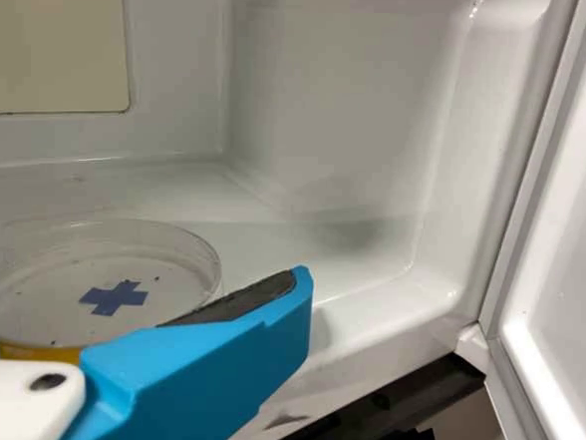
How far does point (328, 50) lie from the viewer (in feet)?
0.894

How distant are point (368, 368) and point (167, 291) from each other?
0.301 ft

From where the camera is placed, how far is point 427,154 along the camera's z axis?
0.223 m

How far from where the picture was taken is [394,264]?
244mm

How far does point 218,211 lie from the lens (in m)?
0.300

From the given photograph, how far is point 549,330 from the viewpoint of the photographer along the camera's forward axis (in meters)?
0.170

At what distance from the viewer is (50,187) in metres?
0.302

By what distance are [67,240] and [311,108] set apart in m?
0.165

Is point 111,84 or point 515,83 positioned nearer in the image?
point 515,83

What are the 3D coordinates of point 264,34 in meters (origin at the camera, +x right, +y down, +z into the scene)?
(-0.020, -0.133, 0.324)

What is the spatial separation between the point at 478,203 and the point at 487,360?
0.078m

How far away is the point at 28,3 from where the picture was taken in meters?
0.291

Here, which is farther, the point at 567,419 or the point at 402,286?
the point at 402,286

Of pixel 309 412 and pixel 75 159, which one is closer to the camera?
pixel 309 412

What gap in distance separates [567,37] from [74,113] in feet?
1.013

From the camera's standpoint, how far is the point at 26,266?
19.3cm

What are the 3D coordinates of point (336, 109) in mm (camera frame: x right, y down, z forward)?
(26, -68, 274)
